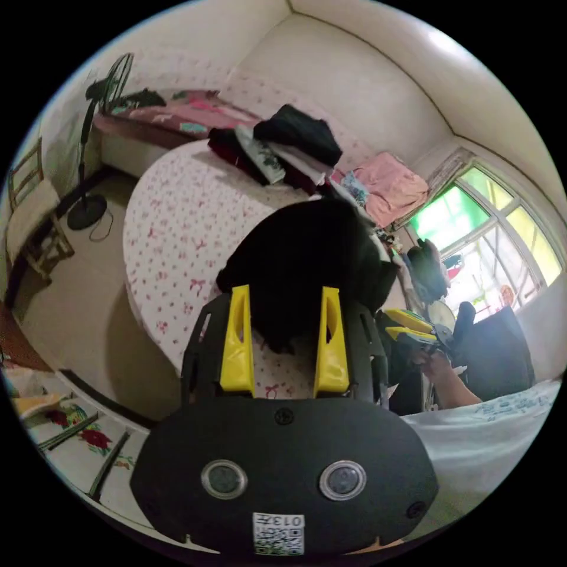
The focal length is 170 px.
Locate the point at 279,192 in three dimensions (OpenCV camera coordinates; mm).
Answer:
(-28, -366, 584)

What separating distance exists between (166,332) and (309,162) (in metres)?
0.657

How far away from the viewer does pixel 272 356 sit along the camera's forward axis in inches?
11.19

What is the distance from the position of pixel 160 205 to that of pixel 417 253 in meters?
1.423

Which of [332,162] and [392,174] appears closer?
[332,162]

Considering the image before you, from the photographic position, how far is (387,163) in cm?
176.2

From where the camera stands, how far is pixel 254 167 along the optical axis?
1.543 feet

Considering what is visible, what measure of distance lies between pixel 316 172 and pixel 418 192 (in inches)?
83.07

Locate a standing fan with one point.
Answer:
(87, 123)

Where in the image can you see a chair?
(29, 225)

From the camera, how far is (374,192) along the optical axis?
1824 millimetres

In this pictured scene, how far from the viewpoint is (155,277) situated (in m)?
0.226

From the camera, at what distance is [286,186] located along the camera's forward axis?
64.8 centimetres

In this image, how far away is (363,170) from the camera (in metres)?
2.081

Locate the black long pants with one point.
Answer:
[307, 253]

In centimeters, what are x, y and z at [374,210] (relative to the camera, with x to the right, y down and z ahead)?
(114.8, -99.5, 184.5)

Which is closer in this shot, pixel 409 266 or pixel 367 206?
pixel 409 266

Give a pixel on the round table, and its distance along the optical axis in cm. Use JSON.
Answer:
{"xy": [170, 236], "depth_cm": 27.2}

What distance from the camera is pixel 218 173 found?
0.440 meters

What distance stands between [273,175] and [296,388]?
0.615 metres
